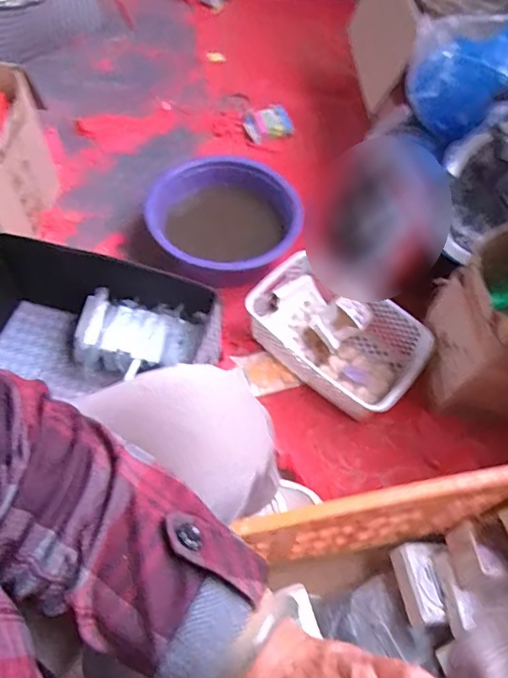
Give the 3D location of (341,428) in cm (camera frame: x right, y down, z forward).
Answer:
(15.2, 15.5, 88.6)

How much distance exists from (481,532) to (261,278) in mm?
532

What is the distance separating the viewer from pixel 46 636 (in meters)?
0.366

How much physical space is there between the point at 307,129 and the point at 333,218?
56.4cm

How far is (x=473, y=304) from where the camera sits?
2.506 ft

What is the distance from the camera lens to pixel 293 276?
959 millimetres

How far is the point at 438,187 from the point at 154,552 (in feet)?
2.478

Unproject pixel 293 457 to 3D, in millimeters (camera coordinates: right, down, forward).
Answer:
(66, 195, 847)

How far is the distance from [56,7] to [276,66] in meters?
0.634

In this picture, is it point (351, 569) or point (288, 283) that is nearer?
point (351, 569)

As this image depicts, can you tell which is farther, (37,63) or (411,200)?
(37,63)

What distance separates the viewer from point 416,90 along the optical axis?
855 millimetres

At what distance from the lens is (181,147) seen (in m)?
1.252

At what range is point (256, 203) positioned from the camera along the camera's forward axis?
44.33 inches

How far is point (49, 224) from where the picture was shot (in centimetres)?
110.1

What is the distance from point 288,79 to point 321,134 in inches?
7.06

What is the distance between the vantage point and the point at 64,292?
973mm

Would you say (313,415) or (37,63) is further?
(37,63)

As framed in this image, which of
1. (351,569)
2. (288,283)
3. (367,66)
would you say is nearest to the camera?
(351,569)

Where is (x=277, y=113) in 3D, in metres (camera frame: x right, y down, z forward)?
(0.058, -0.570, 1.296)

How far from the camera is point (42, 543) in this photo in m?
0.286

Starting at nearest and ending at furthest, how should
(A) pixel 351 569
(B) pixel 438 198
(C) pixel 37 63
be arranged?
(A) pixel 351 569 < (B) pixel 438 198 < (C) pixel 37 63

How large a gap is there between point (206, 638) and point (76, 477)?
114mm
